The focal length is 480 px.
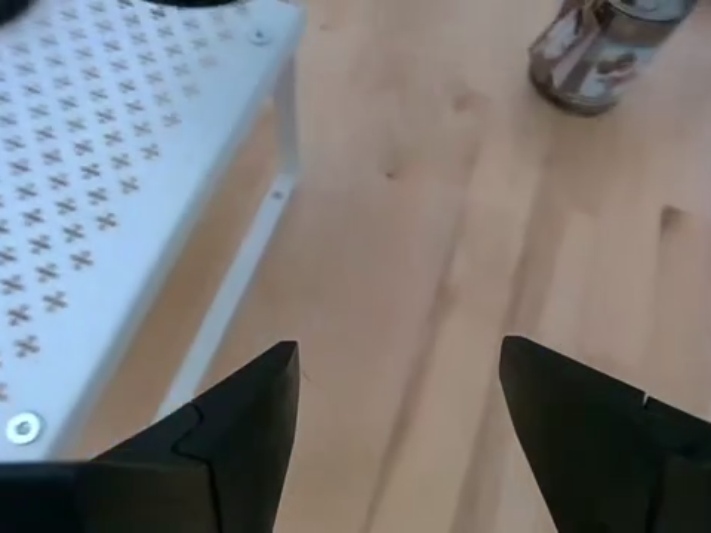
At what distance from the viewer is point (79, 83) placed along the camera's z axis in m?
0.190

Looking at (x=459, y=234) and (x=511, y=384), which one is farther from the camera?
(x=459, y=234)

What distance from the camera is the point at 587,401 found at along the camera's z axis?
0.073m

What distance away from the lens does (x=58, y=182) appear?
0.173 m

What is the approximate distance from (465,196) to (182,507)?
1.038ft

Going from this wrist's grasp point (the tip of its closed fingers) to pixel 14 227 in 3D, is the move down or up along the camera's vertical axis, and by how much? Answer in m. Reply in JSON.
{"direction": "up", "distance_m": 0.034}

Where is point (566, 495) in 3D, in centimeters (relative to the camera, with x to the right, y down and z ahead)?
(3.5, 3.8, 8.0)

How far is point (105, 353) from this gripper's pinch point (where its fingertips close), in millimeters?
100

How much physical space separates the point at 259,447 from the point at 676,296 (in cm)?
34.4

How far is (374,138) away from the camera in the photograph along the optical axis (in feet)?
1.165

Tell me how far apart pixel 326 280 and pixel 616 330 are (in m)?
0.194

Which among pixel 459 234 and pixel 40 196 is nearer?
pixel 40 196

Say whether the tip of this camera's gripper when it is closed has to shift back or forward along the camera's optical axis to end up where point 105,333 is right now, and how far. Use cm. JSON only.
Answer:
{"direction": "forward", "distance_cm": 4.4}

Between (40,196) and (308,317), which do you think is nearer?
(40,196)

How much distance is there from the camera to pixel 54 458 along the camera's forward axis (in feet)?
0.470

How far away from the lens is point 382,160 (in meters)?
0.349

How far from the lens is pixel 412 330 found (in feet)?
0.996

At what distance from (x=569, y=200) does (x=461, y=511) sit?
0.225 m

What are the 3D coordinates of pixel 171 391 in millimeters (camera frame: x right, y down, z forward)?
(-108, 73, 278)

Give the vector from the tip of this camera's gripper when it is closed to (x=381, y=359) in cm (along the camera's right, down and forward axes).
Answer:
(0.7, 3.7, 18.6)

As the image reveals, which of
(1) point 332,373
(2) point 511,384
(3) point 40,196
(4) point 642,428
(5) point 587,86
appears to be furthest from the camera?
(5) point 587,86

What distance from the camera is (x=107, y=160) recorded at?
0.178 m

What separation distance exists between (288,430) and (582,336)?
0.892 feet

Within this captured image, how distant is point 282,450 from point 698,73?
48.3 centimetres

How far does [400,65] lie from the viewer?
383 mm

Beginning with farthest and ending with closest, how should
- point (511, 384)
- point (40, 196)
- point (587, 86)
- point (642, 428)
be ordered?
point (587, 86), point (40, 196), point (511, 384), point (642, 428)

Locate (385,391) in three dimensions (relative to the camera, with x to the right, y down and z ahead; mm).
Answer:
(18, 75, 288)
